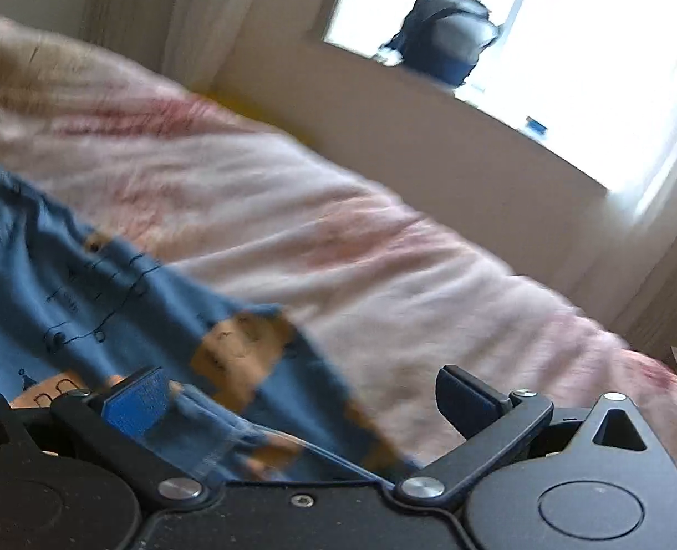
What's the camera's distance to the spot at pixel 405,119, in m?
1.49 m.
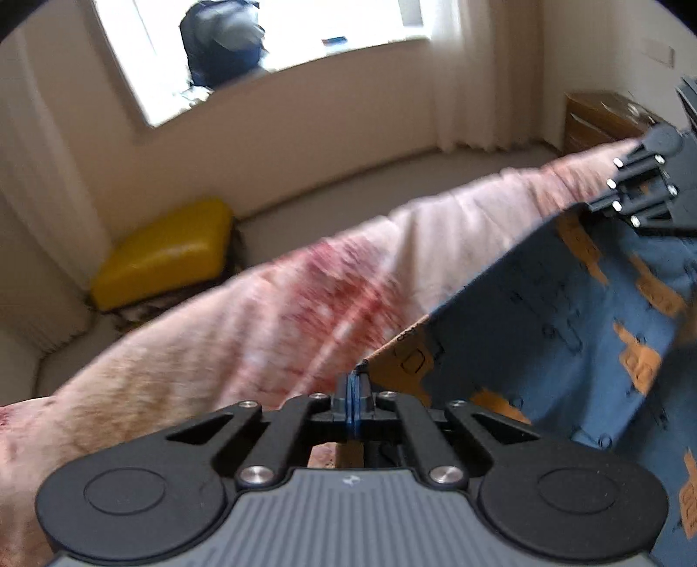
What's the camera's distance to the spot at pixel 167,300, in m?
1.10 m.
